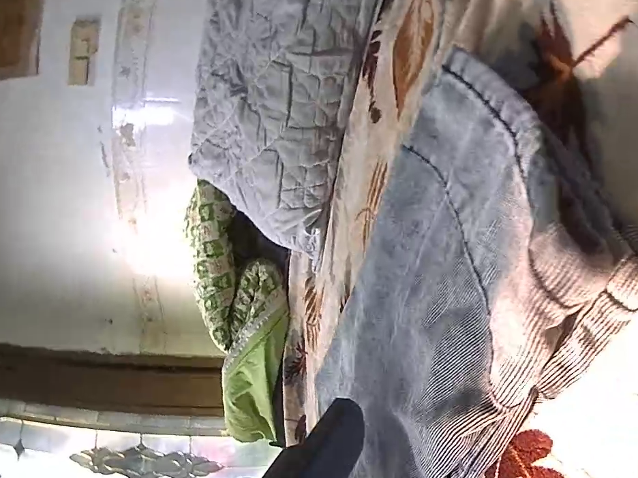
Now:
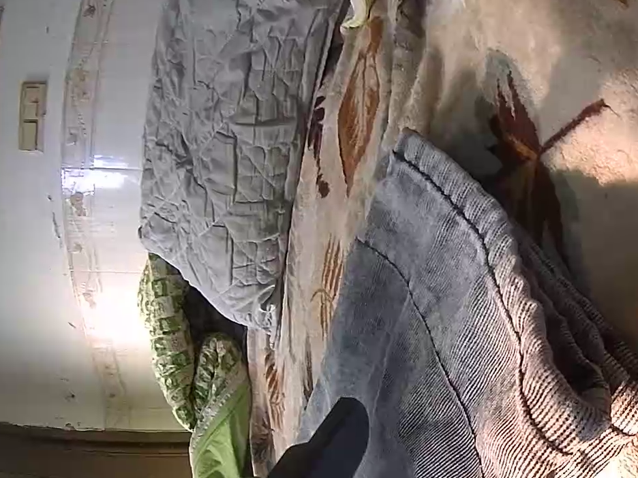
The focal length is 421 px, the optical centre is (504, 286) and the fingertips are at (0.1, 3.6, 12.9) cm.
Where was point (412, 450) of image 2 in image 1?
[432, 339]
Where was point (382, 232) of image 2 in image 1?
[426, 138]
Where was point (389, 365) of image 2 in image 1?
[421, 264]
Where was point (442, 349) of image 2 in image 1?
[470, 239]
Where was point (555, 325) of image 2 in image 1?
[570, 204]
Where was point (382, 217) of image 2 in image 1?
[427, 124]
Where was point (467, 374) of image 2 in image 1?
[490, 259]
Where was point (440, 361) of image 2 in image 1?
[467, 250]
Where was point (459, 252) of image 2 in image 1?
[493, 151]
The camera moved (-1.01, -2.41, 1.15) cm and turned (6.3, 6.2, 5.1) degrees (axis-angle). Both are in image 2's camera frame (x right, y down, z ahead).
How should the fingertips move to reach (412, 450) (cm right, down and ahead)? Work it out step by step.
Match in image 1: (432, 339)
Lens distortion: too large to triangulate
Depth ≈ 17.9 cm
Right of the camera ≈ -4.2 cm
Down from the camera ≈ 7.5 cm
Offset = (right, down, depth) − fingertips = (-4.2, 7.5, 17.9) − (0.1, 3.6, 12.9) = (-4.3, 3.9, 5.0) cm
Would the fingertips close on that exact spot? no
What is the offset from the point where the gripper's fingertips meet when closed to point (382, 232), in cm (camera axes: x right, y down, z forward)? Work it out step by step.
Match in image 1: (426, 138)
Lens distortion: too large to triangulate
Depth ≈ 20.6 cm
Right of the camera ≈ -6.2 cm
Down from the camera ≈ -2.7 cm
Offset = (right, down, depth) − fingertips = (-6.2, -2.7, 20.6) − (0.1, 3.6, 12.9) = (-6.3, -6.3, 7.7) cm
Would the fingertips close on that exact spot? no
